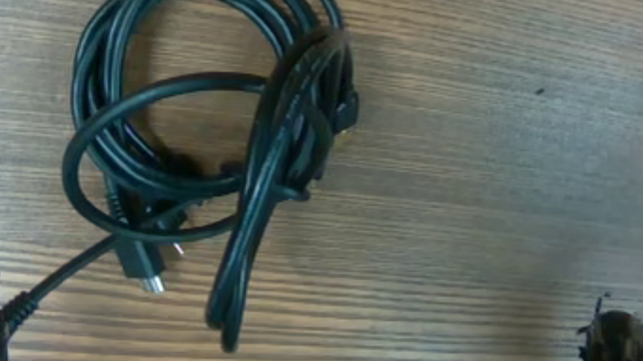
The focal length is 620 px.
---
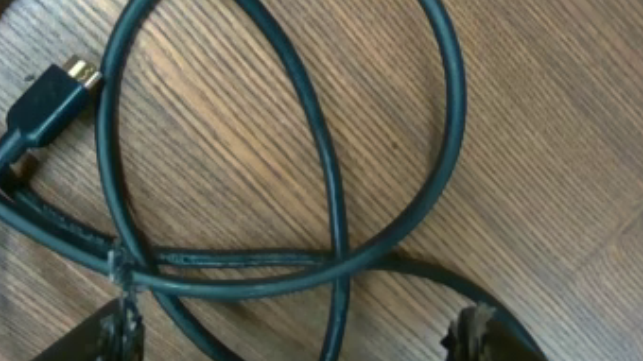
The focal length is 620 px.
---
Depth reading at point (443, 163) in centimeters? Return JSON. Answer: {"value_cm": 18.8}
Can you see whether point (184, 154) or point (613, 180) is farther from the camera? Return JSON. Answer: {"value": "point (613, 180)"}
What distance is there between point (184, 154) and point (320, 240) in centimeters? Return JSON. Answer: {"value_cm": 5.3}
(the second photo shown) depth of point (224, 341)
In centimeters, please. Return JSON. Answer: {"value_cm": 20.6}
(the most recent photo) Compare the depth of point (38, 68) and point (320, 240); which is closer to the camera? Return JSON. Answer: {"value": "point (38, 68)"}
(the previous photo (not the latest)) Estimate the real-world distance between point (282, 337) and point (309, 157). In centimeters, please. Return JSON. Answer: {"value_cm": 10.7}
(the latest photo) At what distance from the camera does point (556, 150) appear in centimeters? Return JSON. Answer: {"value_cm": 21.7}
